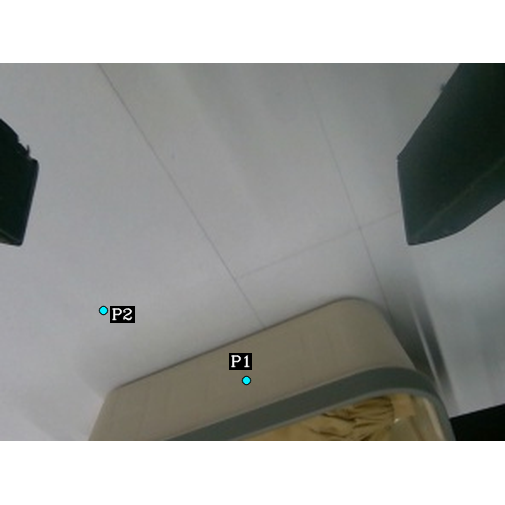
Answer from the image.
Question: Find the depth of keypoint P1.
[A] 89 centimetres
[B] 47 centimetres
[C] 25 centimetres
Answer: [C] 25 centimetres

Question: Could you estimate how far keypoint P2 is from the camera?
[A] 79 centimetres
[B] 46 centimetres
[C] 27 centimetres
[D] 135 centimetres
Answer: [C] 27 centimetres

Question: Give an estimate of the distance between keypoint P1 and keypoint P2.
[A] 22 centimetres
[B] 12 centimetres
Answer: [B] 12 centimetres

